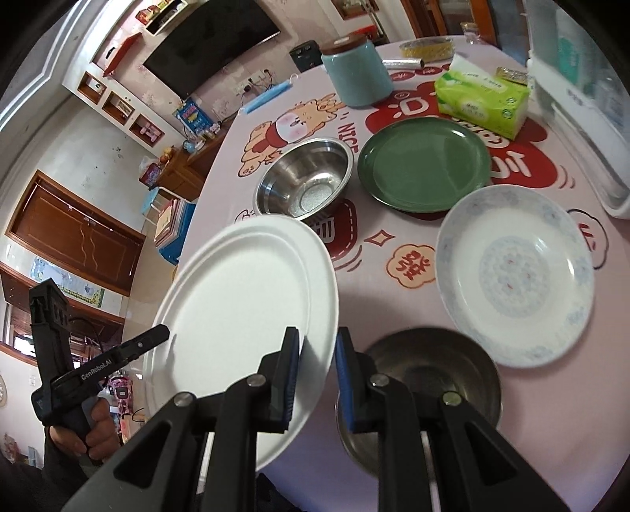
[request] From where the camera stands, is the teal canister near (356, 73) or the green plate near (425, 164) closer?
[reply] The green plate.
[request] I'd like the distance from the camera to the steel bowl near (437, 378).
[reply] 14.5 cm.
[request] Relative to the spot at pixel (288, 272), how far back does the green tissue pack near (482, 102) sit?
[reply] 3.1 cm.
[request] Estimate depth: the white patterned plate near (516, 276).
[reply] 17.3 cm.
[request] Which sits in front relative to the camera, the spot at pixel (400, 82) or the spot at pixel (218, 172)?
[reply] The spot at pixel (400, 82).
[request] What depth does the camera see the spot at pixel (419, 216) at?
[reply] 25.1 cm.
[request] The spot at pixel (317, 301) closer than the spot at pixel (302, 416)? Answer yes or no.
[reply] No.
